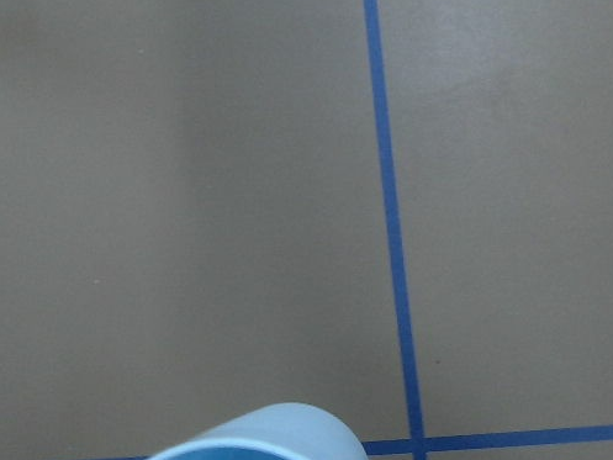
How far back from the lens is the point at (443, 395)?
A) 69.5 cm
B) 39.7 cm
B
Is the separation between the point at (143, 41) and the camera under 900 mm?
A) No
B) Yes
B
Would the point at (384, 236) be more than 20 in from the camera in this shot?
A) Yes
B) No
B
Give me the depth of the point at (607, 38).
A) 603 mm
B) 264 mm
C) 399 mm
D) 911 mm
C
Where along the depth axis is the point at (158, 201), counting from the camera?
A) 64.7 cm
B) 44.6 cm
B
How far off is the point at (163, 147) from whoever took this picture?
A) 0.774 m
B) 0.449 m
B
